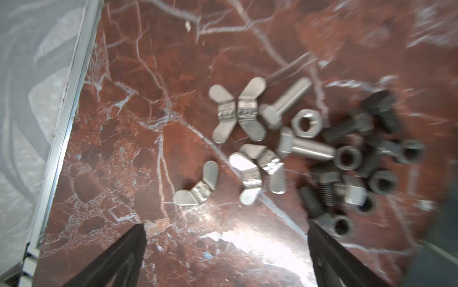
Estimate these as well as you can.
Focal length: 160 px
gripper advance to level with the black screw seen at 379,103 = 0.07 m.
the silver screw seen at 309,148 side relative to gripper (left/right) = Right.
the black screw seen at 379,103 L/R of the gripper = Right.
EE-frame vertical error the silver screw seen at 309,148 = Up: 0.02 m.
the silver screw seen at 309,148 forward offset from the jaw tips along the tool axis = 0.06 m.
up-down alignment to the black screw seen at 379,103, tool frame = Up: 0.06 m.
